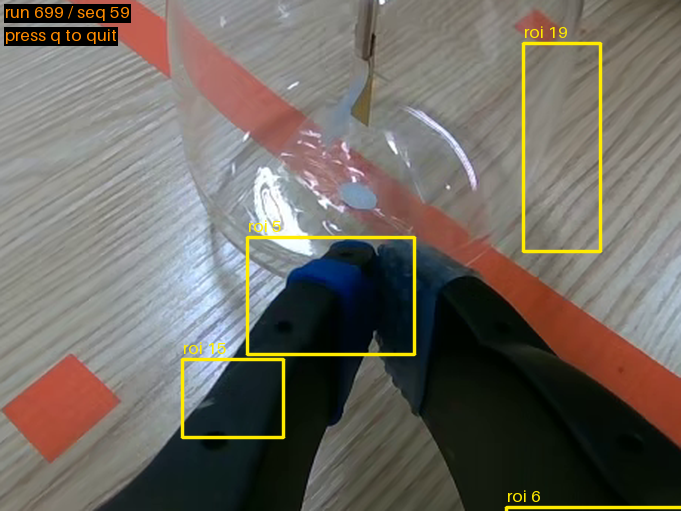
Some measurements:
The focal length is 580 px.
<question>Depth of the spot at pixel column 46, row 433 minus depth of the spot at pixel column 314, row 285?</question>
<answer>0.029 m</answer>
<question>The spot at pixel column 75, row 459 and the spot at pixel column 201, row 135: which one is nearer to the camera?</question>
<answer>The spot at pixel column 75, row 459</answer>
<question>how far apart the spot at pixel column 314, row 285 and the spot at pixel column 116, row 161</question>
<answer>0.105 m</answer>
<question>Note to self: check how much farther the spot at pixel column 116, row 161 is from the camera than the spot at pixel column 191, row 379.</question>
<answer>0.039 m</answer>
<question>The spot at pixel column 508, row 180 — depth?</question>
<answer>0.176 m</answer>
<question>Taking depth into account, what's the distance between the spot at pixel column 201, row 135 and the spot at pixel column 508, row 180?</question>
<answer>0.097 m</answer>
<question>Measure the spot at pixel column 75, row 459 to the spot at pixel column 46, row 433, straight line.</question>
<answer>0.010 m</answer>
